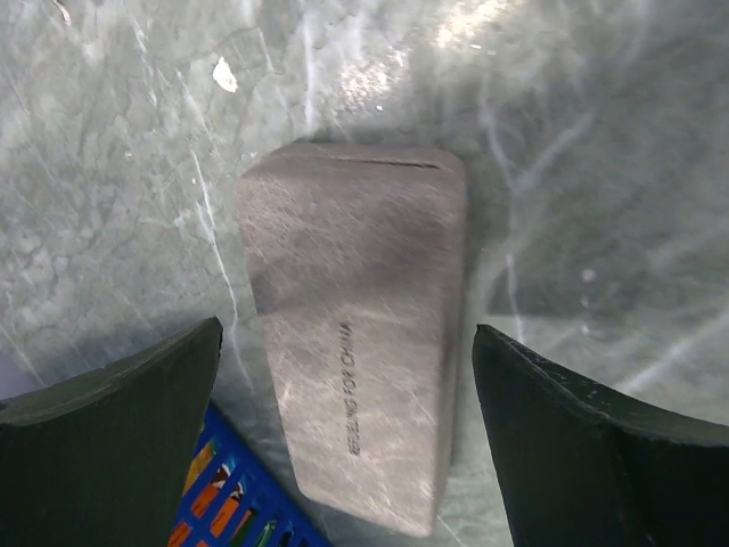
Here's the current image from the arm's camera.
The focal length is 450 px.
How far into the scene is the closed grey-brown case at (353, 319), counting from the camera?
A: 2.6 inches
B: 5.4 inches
B: 5.4 inches
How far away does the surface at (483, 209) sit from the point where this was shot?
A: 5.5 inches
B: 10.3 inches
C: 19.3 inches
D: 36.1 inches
A: 5.5 inches
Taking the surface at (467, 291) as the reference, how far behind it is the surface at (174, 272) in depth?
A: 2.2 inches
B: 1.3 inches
A: 2.2 inches
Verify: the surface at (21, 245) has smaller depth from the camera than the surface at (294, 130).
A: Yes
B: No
B: No
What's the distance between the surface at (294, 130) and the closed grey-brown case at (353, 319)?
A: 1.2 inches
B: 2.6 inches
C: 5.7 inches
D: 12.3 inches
B: 2.6 inches
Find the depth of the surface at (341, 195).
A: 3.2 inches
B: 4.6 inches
B: 4.6 inches
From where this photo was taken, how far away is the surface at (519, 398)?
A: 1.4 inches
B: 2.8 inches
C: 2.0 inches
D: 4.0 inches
D: 4.0 inches
